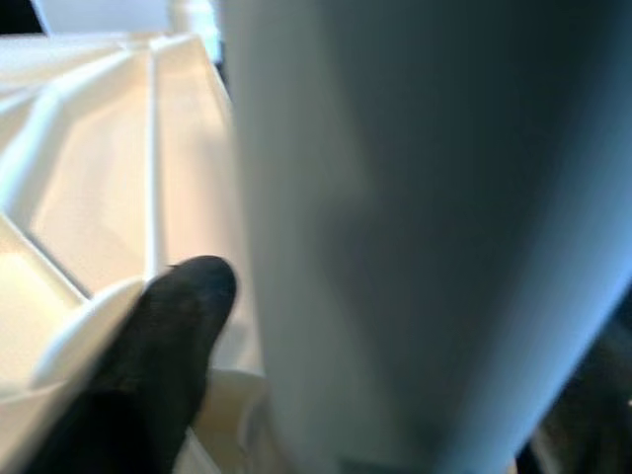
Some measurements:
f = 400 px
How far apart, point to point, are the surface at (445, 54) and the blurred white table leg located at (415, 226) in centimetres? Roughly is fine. 2 cm
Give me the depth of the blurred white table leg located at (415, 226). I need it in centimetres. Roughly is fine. 5 cm
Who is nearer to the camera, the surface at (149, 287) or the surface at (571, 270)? The surface at (571, 270)
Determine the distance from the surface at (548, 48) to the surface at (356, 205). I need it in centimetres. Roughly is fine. 3 cm
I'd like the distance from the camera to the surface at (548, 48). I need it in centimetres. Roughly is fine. 4 cm
